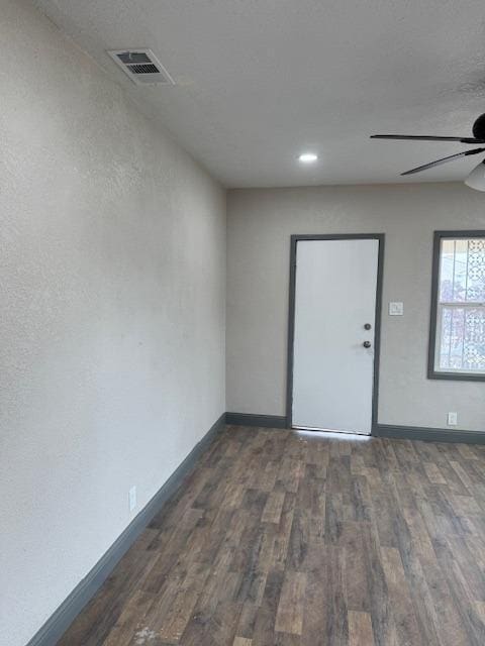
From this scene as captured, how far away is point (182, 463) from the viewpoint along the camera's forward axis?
10.9 feet

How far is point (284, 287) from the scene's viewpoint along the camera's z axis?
175 inches

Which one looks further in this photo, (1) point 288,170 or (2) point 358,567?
(1) point 288,170

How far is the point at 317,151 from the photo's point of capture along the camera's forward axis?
10.5 feet

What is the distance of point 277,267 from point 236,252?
469 mm

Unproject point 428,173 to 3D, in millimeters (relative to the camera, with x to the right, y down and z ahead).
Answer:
(1650, -1328, 3717)

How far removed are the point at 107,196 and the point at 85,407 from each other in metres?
1.06

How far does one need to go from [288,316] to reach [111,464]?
265cm

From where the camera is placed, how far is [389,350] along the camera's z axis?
4266 millimetres

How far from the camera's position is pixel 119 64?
77.1 inches

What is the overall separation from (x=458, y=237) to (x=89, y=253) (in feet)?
11.6

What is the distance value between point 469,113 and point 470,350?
2.43 meters

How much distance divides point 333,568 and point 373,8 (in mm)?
2619

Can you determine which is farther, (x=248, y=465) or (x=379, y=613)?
(x=248, y=465)

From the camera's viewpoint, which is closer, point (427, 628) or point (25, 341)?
point (25, 341)

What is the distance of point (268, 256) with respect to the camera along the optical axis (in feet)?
14.7

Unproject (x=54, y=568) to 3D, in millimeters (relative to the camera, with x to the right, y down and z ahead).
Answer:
(-806, 1052, 1796)

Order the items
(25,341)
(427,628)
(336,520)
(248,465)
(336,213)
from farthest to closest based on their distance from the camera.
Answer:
(336,213) → (248,465) → (336,520) → (427,628) → (25,341)

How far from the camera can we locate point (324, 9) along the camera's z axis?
1555 millimetres

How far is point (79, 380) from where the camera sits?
1.93m

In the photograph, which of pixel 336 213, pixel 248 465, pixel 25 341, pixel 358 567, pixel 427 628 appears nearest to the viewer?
pixel 25 341

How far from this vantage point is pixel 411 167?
3553 millimetres

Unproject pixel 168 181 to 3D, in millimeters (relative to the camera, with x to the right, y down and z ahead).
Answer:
(-516, -987, 2918)
